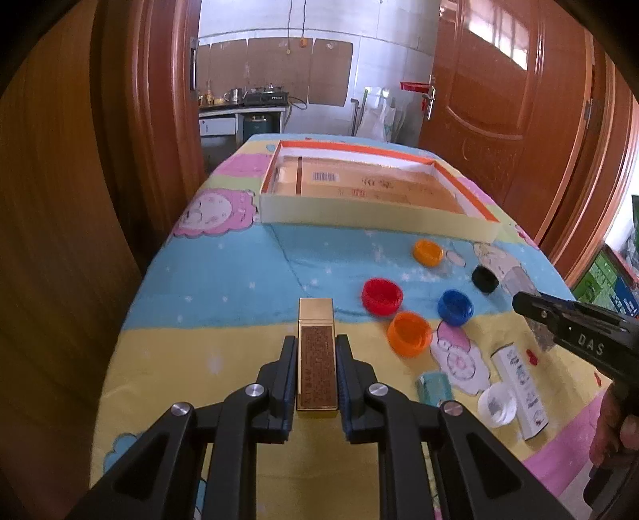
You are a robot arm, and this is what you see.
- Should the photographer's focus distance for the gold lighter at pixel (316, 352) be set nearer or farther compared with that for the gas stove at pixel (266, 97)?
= nearer
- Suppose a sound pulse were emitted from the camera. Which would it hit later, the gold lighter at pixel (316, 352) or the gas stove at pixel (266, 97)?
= the gas stove
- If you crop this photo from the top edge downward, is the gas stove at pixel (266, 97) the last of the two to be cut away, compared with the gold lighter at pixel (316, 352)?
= no
